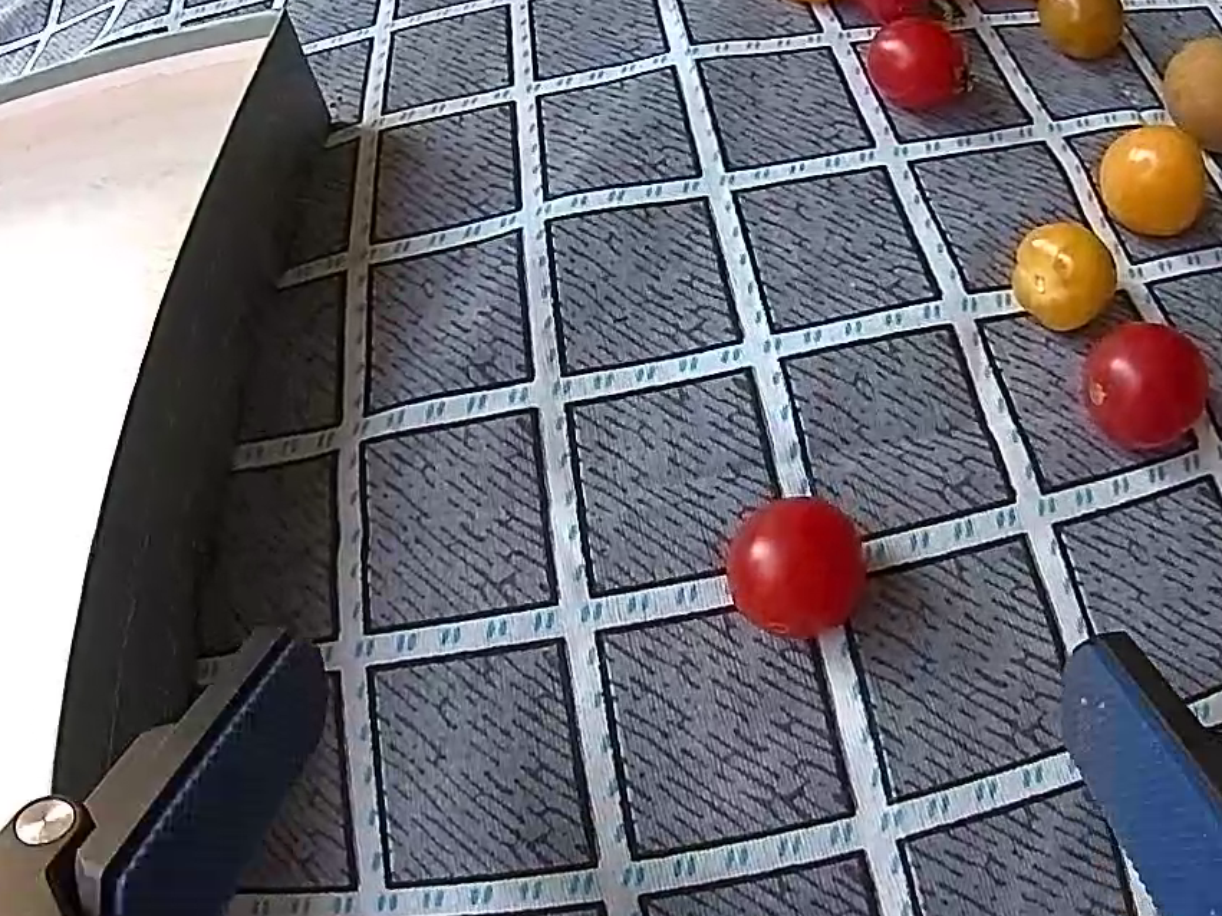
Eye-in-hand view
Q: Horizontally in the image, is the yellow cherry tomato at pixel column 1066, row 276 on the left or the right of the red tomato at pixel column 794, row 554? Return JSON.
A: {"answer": "right"}
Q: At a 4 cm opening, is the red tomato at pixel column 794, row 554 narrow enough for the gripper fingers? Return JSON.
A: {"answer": true}
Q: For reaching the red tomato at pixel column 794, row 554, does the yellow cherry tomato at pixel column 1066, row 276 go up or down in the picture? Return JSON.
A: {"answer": "down"}
